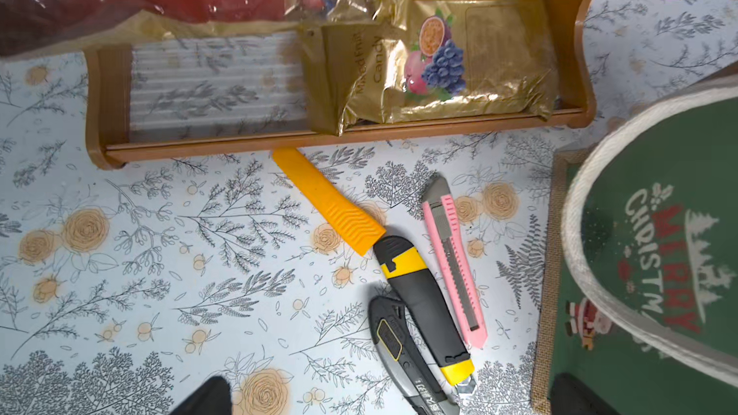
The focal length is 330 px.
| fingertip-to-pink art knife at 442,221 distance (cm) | 25 |
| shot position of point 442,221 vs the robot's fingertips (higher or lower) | higher |
